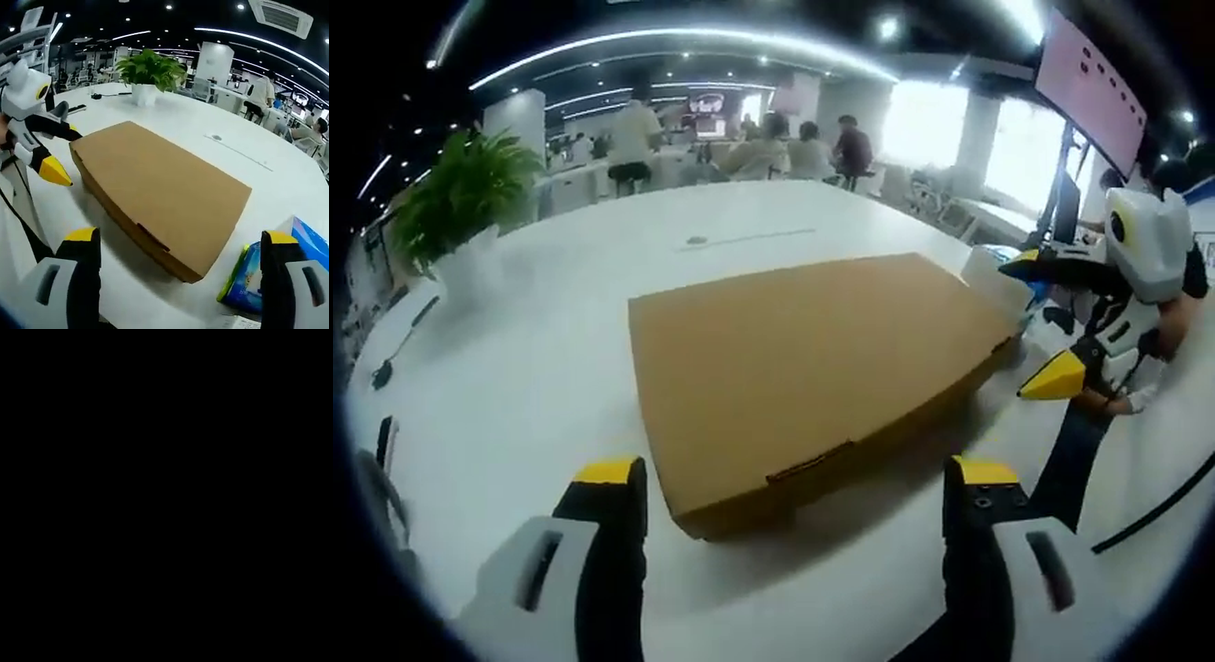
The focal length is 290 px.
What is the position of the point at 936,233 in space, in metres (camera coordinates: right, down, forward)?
(0.432, -0.299, 0.740)

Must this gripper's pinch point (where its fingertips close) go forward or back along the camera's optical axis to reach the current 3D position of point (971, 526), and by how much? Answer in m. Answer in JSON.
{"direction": "back", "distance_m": 0.069}

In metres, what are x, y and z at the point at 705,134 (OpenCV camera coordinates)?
(-0.963, -2.271, 2.617)

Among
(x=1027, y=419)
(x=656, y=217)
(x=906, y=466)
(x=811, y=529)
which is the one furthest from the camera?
(x=656, y=217)

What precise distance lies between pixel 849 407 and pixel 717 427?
0.062 metres

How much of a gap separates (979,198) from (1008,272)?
3.595 meters

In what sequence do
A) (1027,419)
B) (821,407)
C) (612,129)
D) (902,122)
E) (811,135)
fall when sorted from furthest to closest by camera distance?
(902,122)
(811,135)
(612,129)
(1027,419)
(821,407)

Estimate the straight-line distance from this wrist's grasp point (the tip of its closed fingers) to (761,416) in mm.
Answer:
18

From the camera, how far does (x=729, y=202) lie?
29.15 inches

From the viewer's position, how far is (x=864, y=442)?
0.126 m

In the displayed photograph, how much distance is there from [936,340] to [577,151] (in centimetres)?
537.5

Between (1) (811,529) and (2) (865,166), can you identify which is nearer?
(1) (811,529)

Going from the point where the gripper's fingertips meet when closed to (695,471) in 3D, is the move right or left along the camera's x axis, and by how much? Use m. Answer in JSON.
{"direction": "left", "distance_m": 0.035}

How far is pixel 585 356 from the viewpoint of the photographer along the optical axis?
0.259m

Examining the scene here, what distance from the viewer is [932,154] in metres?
2.951

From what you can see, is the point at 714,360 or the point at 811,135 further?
the point at 811,135

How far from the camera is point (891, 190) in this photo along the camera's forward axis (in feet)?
11.333

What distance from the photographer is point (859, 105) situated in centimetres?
329.2

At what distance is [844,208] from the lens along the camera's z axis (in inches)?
30.71

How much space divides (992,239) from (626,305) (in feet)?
7.598

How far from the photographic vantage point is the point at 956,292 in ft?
0.794

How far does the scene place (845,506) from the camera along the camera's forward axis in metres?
0.178

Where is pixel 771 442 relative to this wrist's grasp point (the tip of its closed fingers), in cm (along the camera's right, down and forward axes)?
(-0.5, -0.6, -0.7)

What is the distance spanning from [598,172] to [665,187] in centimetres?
73.8

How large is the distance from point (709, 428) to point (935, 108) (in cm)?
447.7

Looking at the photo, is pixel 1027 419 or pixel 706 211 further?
pixel 706 211

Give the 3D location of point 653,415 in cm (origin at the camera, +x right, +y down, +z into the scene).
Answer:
(-6.2, 3.6, 12.0)
